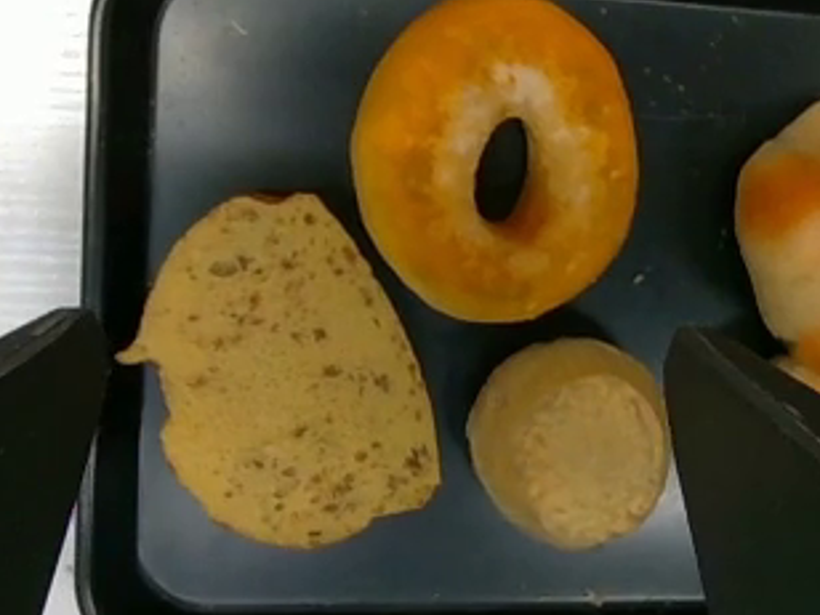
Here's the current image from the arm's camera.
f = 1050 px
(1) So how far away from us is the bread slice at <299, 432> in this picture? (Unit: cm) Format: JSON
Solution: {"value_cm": 31.8}
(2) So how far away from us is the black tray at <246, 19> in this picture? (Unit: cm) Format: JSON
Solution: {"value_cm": 32.1}
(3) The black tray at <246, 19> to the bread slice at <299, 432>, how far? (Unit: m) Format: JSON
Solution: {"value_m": 0.127}
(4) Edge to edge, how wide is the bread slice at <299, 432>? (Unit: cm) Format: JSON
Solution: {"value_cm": 7.8}
